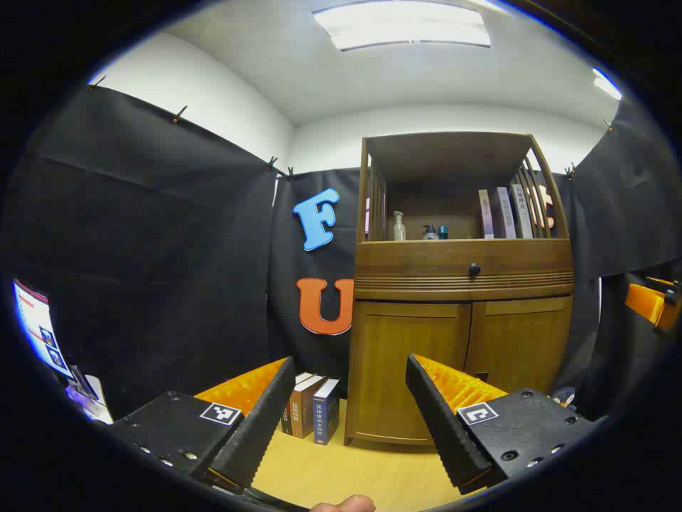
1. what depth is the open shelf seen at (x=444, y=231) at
74.3 cm.
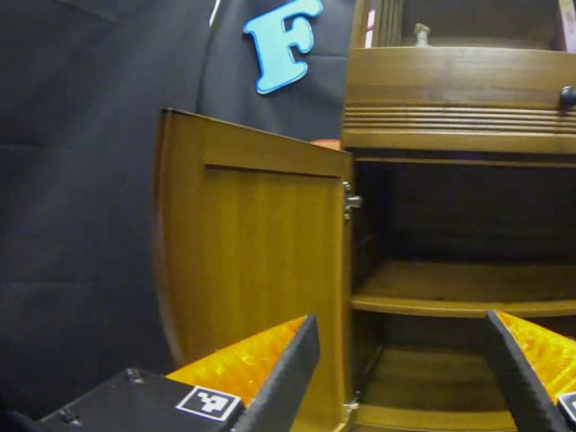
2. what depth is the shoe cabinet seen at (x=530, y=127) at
29.5 cm.
